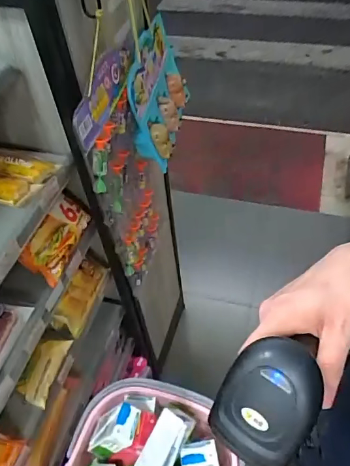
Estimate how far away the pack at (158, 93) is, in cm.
85.4
